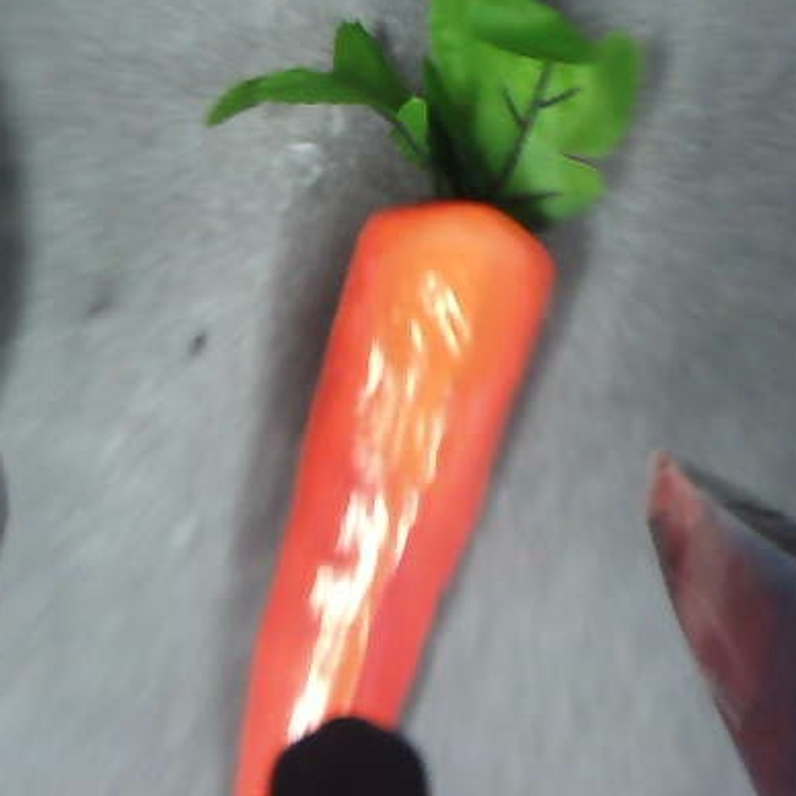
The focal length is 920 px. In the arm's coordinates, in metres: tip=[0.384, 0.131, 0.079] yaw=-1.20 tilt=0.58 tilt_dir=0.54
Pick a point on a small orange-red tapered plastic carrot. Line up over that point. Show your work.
Small orange-red tapered plastic carrot: pixel (400, 406)
Where the gripper would land: (349, 479)
Offset right in the picture ≈ 0.010 m
Offset up in the picture ≈ 0.013 m
Picture right, in the arm's axes = (cos(yaw), sin(yaw)) = (cos(-1.20), sin(-1.20)) = (0.362, -0.932)
Picture up, in the arm's axes = (-sin(yaw), cos(yaw)) = (0.932, 0.362)
Move = offset right * picture right + offset up * picture up = 0.010 * (0.362, -0.932) + 0.013 * (0.932, 0.362) = (0.016, -0.005) m
New position = tip + move = (0.384, 0.131) + (0.016, -0.005) = (0.400, 0.126) m
Length of the move = sqrt(0.016^2 + (-0.005)^2) = 0.017 m
Already lined up (within 0.02 m)? 0.017 < 0.02, so yes
